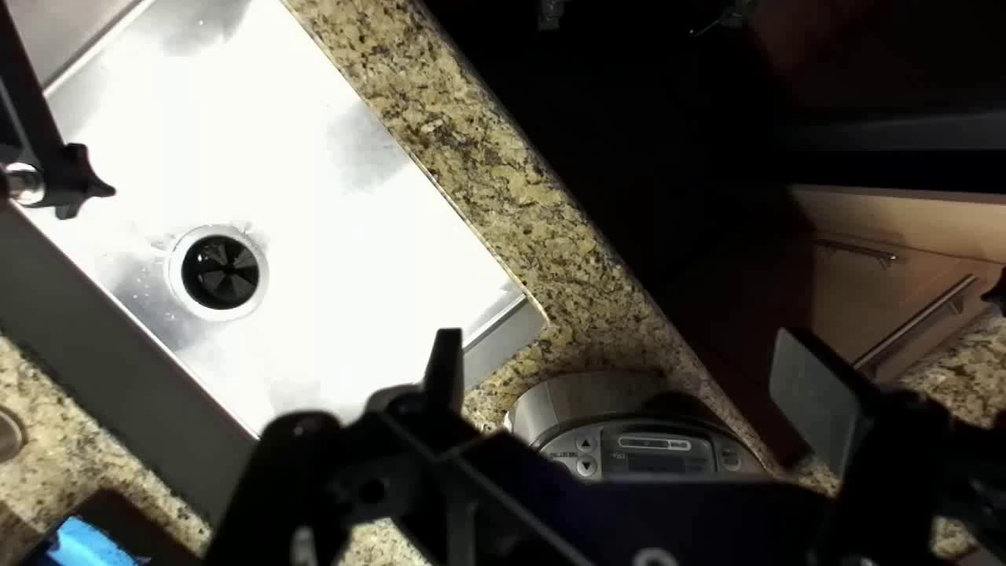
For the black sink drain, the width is 0.088 m.
